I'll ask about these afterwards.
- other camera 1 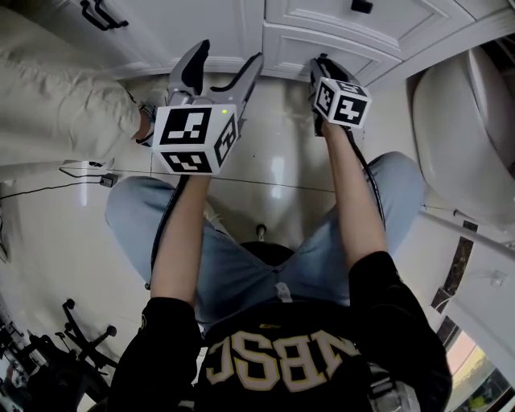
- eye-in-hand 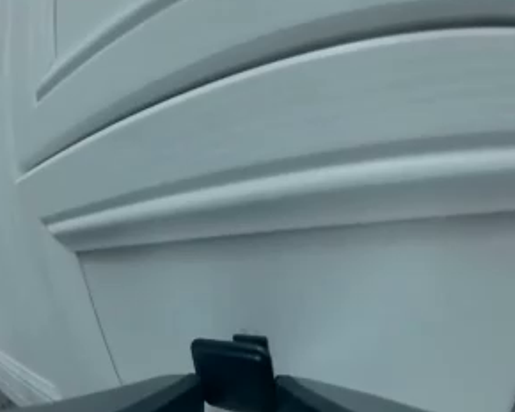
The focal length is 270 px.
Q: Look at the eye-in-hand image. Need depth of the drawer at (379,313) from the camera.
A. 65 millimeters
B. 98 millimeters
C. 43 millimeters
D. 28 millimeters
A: A
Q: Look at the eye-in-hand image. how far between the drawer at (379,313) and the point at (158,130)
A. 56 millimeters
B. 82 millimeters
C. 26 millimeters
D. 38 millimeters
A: B
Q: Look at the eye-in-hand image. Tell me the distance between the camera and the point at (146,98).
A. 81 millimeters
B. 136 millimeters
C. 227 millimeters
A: A
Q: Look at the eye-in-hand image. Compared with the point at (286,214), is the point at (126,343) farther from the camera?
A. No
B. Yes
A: B
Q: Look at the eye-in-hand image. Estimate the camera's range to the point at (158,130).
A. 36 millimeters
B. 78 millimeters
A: B
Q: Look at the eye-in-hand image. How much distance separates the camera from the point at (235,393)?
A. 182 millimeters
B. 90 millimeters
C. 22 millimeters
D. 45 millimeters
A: B
